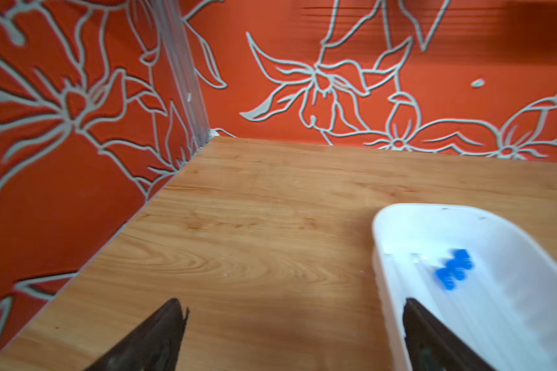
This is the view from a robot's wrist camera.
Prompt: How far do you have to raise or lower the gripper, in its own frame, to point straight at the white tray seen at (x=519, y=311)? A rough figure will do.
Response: down 0.12 m

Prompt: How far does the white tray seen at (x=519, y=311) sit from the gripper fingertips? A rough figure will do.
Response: roughly 0.28 m

